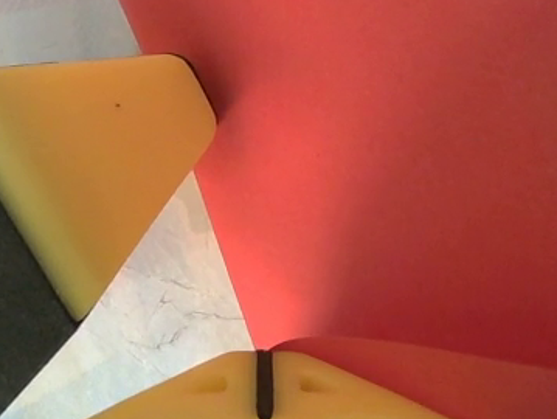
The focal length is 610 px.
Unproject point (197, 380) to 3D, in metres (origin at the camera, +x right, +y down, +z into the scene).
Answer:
(-0.011, 0.022, 0.081)

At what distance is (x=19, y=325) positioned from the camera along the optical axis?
76 mm

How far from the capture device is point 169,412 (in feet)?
0.240

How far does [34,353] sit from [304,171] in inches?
1.83

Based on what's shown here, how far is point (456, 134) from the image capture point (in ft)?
0.244

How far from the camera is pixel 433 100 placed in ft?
0.245

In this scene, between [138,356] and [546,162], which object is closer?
[546,162]

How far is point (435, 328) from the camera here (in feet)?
0.298

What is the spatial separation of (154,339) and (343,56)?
10.8 centimetres

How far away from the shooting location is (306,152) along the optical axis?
0.310ft

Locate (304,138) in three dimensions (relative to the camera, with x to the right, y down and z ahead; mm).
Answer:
(4, -11, 94)

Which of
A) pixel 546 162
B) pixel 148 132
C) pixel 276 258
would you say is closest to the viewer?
pixel 546 162

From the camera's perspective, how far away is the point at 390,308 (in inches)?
3.74

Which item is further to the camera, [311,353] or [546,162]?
[311,353]

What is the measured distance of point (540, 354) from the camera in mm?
79

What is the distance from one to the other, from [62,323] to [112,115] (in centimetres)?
2.9

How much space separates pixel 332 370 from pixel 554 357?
0.028 m

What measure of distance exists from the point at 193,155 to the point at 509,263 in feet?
0.158

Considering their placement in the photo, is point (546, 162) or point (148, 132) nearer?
point (546, 162)

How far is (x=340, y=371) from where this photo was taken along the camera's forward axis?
84 mm

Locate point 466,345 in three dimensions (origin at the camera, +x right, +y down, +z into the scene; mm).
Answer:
(26, 19, 88)

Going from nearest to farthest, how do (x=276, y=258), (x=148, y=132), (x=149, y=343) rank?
(x=148, y=132) → (x=276, y=258) → (x=149, y=343)

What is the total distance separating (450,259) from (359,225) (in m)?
0.015
